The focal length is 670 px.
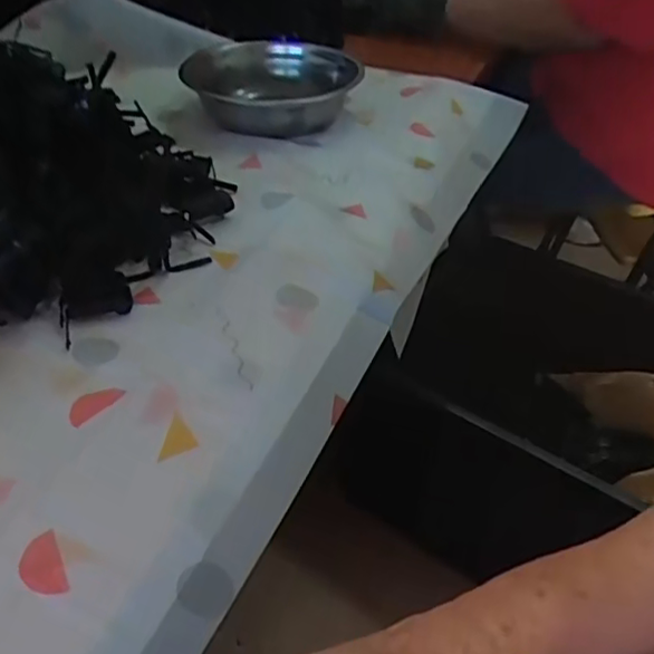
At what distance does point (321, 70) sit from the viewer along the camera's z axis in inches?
32.17

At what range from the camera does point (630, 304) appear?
1066mm

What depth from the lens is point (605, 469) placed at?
964mm

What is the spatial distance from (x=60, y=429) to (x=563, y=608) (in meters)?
0.302

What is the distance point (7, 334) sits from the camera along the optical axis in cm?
47.6

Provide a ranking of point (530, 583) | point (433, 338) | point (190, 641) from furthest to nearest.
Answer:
1. point (433, 338)
2. point (190, 641)
3. point (530, 583)

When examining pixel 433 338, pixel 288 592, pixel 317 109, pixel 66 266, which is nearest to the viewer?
pixel 66 266

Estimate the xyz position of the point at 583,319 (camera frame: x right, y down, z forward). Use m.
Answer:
(0.423, -0.012, 1.108)

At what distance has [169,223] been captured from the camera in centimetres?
57.4

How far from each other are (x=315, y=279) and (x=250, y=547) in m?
0.226

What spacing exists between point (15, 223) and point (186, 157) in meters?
0.228

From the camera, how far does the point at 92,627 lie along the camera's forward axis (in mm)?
318

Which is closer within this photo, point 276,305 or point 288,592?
point 276,305

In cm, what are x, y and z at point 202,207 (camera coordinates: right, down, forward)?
(-11.2, -10.8, 60.1)

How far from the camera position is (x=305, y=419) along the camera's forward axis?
42.9 centimetres

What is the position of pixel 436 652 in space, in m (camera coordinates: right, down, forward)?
(0.036, 0.107, 0.221)

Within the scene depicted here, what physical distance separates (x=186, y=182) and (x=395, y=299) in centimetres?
24.1

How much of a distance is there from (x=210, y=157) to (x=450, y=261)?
496 millimetres

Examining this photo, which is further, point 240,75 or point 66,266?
point 240,75

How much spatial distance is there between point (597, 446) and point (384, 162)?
57.8cm

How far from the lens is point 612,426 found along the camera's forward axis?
1.024 m

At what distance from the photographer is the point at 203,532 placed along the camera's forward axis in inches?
14.27

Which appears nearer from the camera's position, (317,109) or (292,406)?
(292,406)
